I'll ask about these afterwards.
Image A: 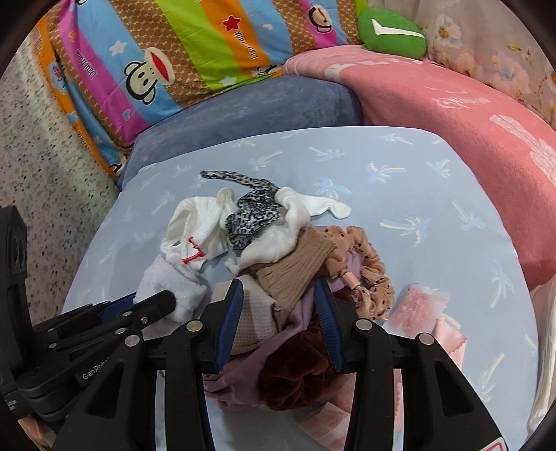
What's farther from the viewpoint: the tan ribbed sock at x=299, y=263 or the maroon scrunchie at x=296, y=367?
tan ribbed sock
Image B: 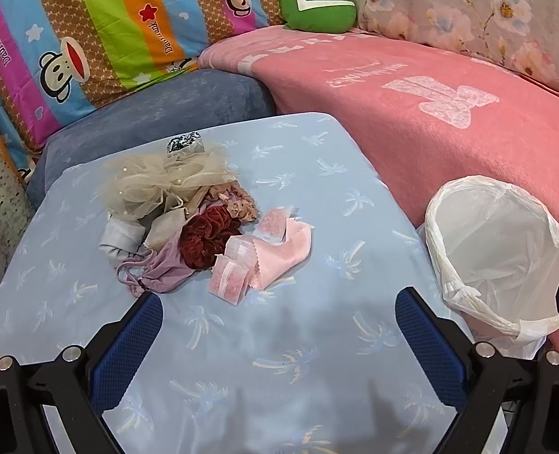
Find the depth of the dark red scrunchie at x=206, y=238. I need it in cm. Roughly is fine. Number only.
30
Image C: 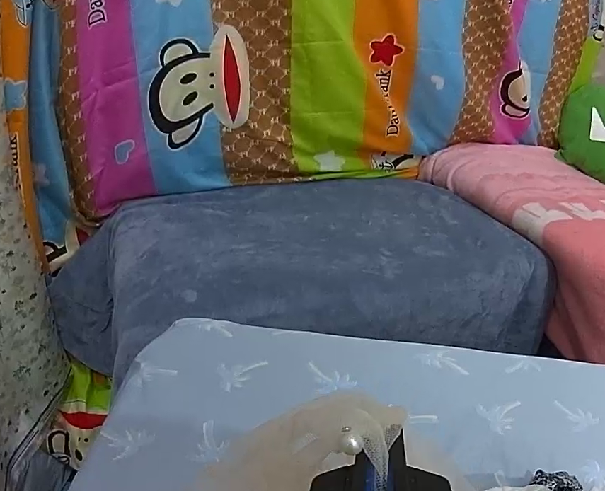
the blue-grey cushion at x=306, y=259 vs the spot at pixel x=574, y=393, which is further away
blue-grey cushion at x=306, y=259
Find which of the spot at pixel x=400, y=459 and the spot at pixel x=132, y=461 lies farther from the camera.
spot at pixel x=132, y=461
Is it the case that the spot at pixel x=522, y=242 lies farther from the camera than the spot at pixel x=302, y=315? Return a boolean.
true
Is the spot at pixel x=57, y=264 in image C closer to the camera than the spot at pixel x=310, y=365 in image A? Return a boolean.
false
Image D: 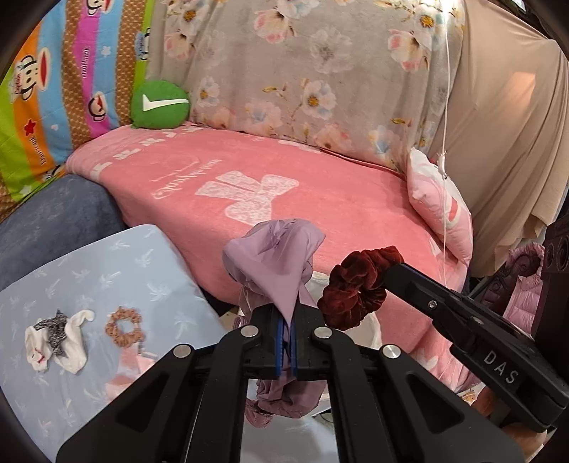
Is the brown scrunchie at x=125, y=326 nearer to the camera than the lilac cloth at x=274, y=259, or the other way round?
lilac cloth
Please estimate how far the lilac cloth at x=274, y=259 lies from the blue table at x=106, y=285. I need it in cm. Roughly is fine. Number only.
40
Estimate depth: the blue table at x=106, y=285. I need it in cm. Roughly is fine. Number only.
30
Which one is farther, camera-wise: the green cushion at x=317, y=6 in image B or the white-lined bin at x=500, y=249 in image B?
green cushion
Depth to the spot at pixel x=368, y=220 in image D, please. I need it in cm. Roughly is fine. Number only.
58
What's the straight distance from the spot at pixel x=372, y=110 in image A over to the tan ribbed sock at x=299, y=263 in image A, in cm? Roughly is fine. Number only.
54
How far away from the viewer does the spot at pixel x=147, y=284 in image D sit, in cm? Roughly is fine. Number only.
34
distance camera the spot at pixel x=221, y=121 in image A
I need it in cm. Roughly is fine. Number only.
49
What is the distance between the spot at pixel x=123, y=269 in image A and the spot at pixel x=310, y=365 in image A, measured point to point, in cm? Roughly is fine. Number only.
27
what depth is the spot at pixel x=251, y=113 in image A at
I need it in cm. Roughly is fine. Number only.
49
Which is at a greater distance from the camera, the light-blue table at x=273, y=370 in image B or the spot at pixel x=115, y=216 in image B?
spot at pixel x=115, y=216 in image B
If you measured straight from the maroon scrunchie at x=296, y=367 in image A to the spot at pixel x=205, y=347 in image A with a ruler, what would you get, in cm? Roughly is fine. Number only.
5
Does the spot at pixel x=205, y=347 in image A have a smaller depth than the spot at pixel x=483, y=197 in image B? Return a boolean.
true
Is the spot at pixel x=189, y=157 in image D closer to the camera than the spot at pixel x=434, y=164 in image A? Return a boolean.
false
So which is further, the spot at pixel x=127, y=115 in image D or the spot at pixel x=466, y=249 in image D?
spot at pixel x=127, y=115 in image D
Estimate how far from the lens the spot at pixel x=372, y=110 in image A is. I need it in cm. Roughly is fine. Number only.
47
